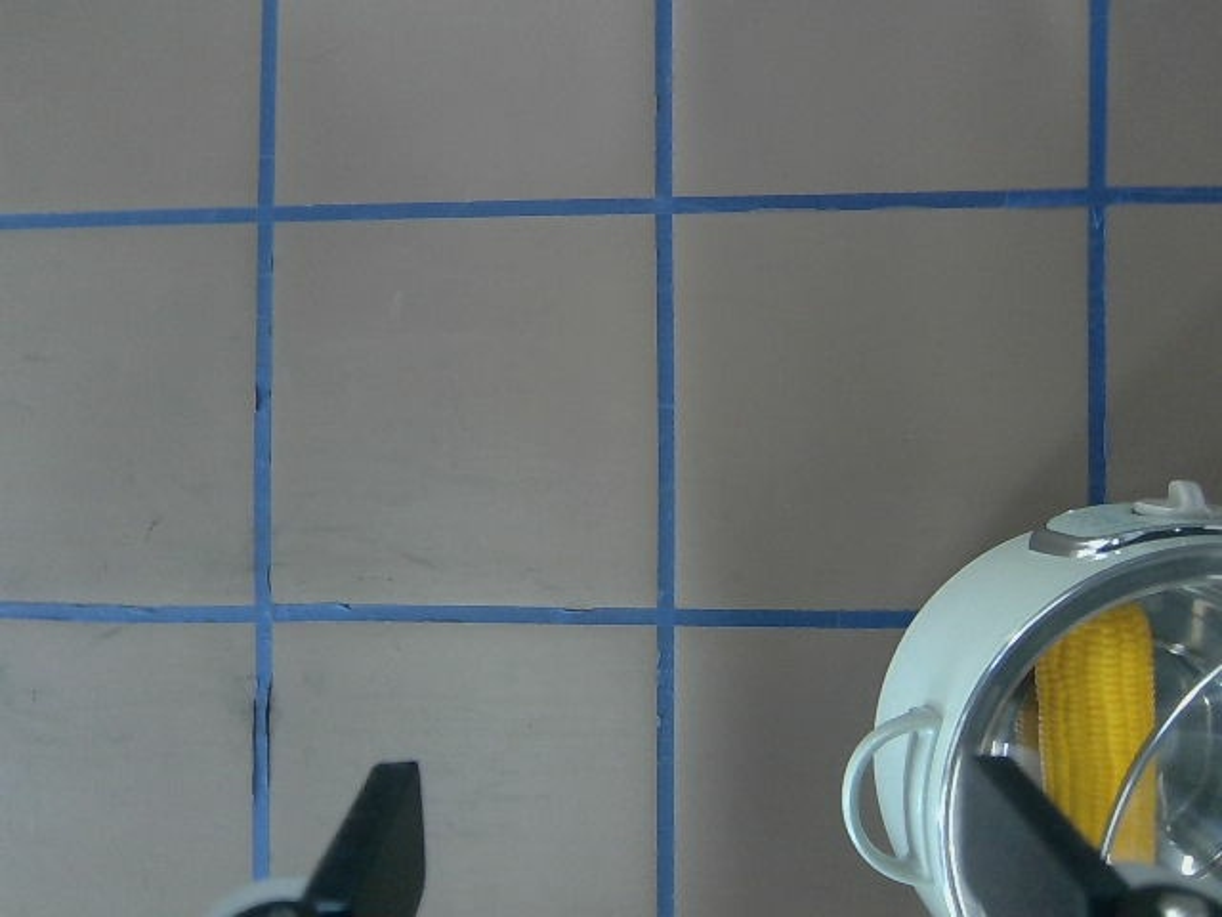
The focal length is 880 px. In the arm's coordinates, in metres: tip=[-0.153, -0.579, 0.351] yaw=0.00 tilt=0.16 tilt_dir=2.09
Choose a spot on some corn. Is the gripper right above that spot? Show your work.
Corn: at (1096, 673)
Spot straight below the gripper: (687, 581)
Error right in the picture ≈ 0.185 m
Error up in the picture ≈ -0.032 m
Picture right, in the arm's axes = (cos(yaw), sin(yaw)) = (cos(0.00), sin(0.00)) = (1.000, 0.000)
Picture up, in the arm's axes = (-sin(yaw), cos(yaw)) = (0.000, 1.000)
Move = error right * picture right + error up * picture up = 0.185 * (1.000, 0.000) + (-0.032) * (0.000, 1.000) = (0.185, -0.032) m
Goal = tip + move = (-0.153, -0.579) + (0.185, -0.032) = (0.032, -0.611) m
Length of the move = sqrt(0.185^2 + (-0.032)^2) = 0.188 m
Lined up (within 0.02 m)? 0.188 >= 0.02, so no
